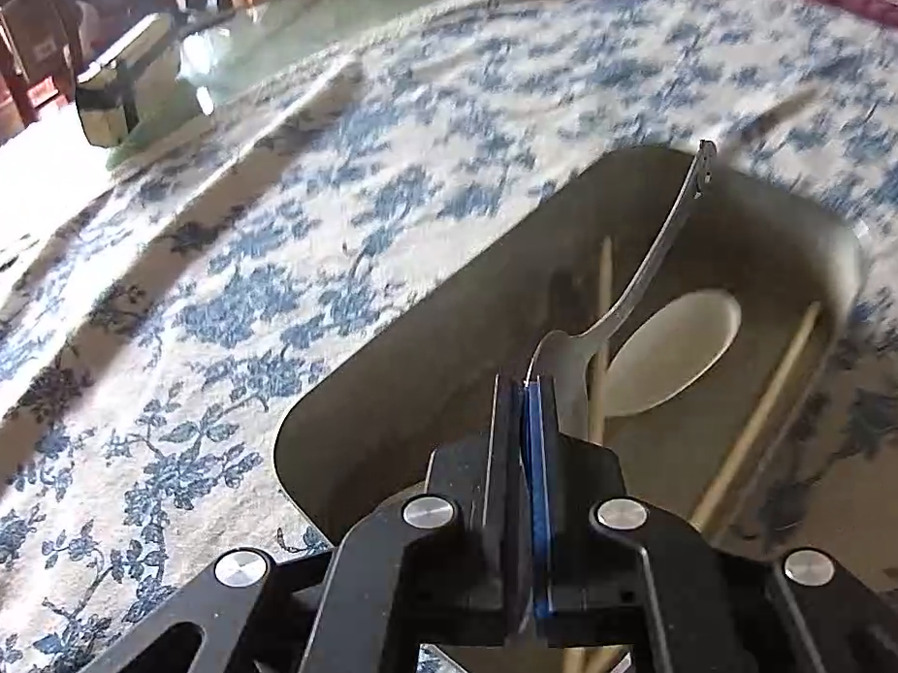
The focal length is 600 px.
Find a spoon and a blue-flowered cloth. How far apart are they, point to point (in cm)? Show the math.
Spoon: pixel (684, 339), depth ≈ 22.2 cm
Blue-flowered cloth: pixel (124, 458), depth ≈ 21.3 cm
Gap across the image ≈ 24.8 cm
Depth gap = 22.2 − 21.3 = 0.9 cm
Total distance = √(gap across the image² + depth gap²) = √(24.8² + 0.9²) = 24.8 cm
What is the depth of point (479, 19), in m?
0.55
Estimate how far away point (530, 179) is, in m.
0.34
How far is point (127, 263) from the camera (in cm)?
30.5
